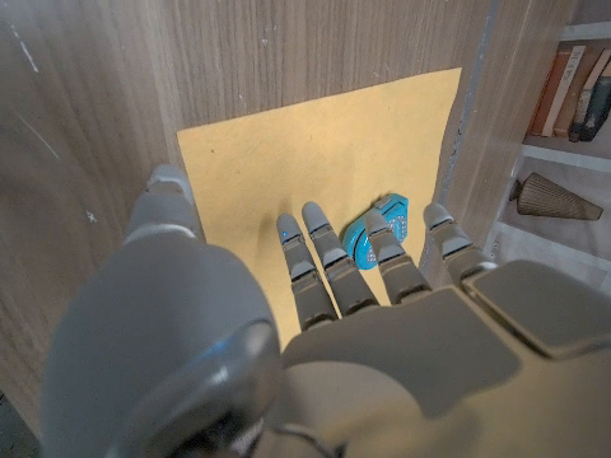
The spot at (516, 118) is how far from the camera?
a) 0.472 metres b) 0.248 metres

a

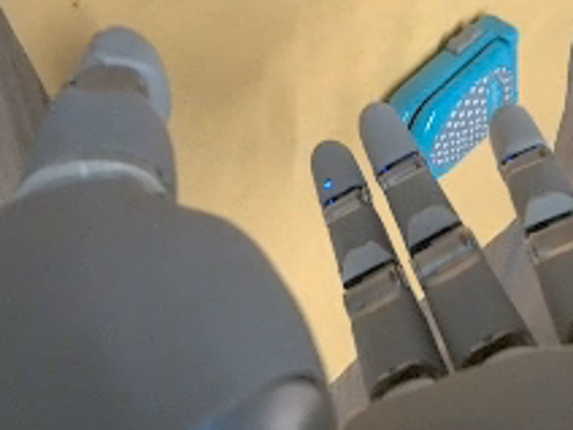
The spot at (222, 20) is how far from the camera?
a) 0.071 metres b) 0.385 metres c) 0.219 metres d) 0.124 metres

c

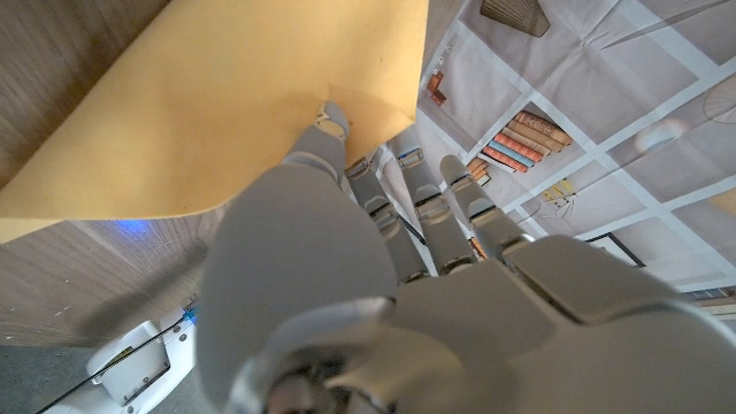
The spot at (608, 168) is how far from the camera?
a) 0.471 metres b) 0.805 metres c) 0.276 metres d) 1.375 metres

a

